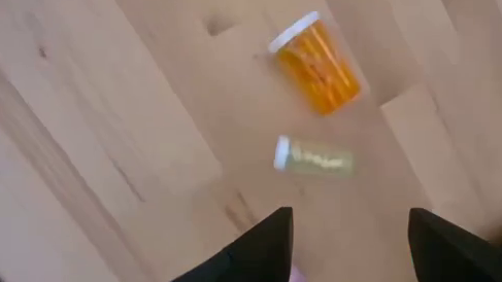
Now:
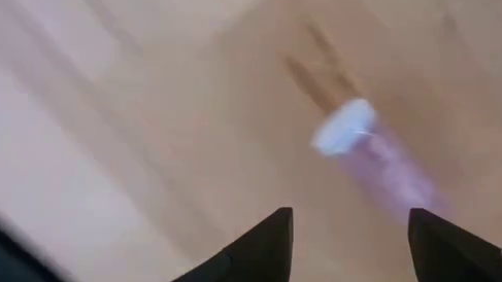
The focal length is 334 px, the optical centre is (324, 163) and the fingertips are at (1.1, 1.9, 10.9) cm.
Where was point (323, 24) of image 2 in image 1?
[244, 193]
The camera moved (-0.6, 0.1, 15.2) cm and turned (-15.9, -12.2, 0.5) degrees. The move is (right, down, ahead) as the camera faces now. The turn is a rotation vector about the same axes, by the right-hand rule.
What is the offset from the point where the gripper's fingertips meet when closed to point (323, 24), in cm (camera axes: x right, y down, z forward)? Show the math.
In image 1: (244, 193)
Lens distortion: small
Corrected for the turn = (244, 193) rotated by (15.9, 12.2, -0.5) degrees = (316, 100)
Disparity in y = 100 - 24 = 76 px
Pixels from centre = 100 - 163 = -63 px
Depth = (focal length · move down - pixels from centre · move ahead) / disparity = (334 · 0.1 - (-63) · 15.2) / 76 = (33.4 - (-957.6)) / 76 = 991 / 76 = 13.0 cm
Right of the camera = (x - centre x) · depth / focal length = (323 - 324) · 13.0 / 334 = 0.0 cm
Down from the camera = (y - centre y) · depth / focal length = (24 - 163) · 13.0 / 334 = -5.4 cm
Offset = (right, down, depth) - fingertips = (0.0, -5.4, 13.0) - (1.1, 1.9, 10.9) = (-1.1, -7.3, 2.1) cm
Between the fingers? no
